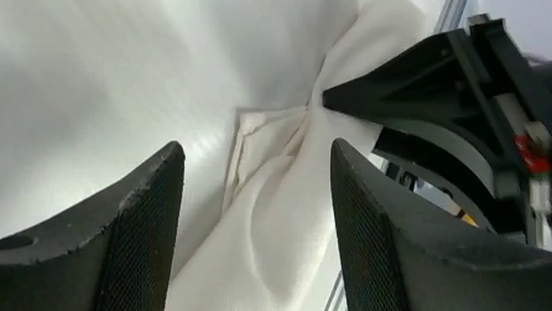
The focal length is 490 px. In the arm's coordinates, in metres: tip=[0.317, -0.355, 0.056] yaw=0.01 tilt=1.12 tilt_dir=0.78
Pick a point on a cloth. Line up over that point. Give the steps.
Cloth: at (234, 297)
Where the gripper would land: (137, 125)
Offset right in the image ≈ 0.029 m
Offset up in the image ≈ -0.081 m
Image right, in the arm's axes = (cos(yaw), sin(yaw)) = (cos(0.01), sin(0.01)) = (1.000, 0.010)
Image up, in the arm's axes = (-sin(yaw), cos(yaw)) = (-0.010, 1.000)
Move = offset right × image right + offset up × image up = 0.029 × (1.000, 0.010) + (-0.081) × (-0.010, 1.000) = (0.030, -0.081) m
Target = tip + move = (0.317, -0.355) + (0.030, -0.081) = (0.347, -0.436) m
Length of the move = √(0.030² + (-0.081)²) = 0.086 m
Lined up before the move (within 0.02 m)? 0.086 ≥ 0.02, so no
